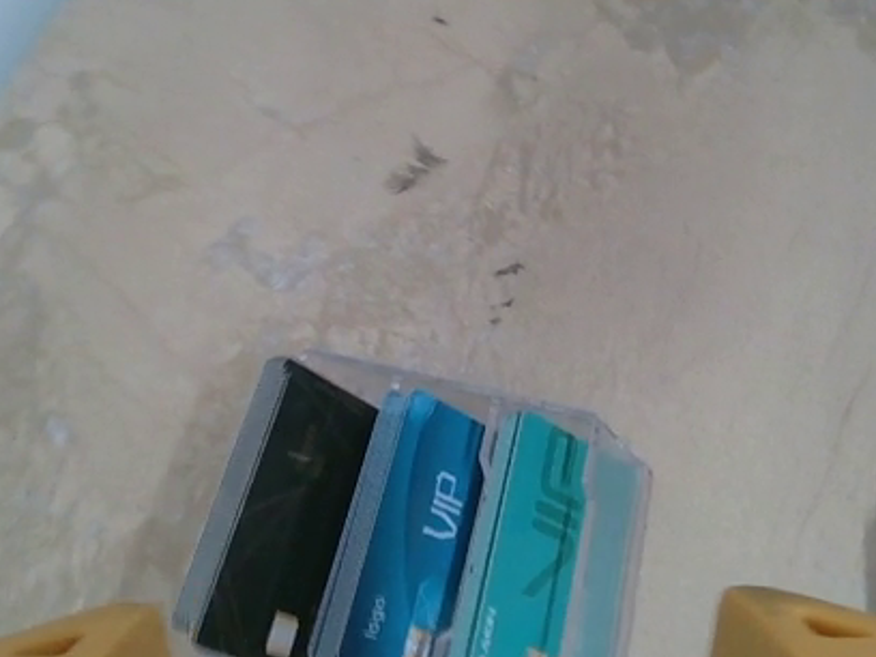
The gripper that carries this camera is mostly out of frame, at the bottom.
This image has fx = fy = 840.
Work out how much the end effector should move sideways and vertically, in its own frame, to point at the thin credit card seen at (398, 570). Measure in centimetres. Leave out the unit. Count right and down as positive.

(-1.0, 10.4)

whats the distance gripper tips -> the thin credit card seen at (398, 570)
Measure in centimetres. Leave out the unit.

16.2

